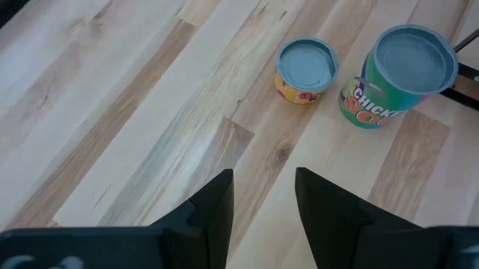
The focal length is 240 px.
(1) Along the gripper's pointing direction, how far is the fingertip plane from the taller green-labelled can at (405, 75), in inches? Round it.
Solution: 4 inches
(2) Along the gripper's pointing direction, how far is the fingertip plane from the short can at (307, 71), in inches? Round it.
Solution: 7 inches
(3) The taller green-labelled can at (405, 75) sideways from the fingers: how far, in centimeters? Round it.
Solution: right: 12 centimeters
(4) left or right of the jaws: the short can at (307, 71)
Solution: right
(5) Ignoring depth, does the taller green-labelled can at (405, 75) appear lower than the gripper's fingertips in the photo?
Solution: no
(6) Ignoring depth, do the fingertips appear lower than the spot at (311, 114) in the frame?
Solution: yes
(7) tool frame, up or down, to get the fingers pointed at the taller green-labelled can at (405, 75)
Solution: up
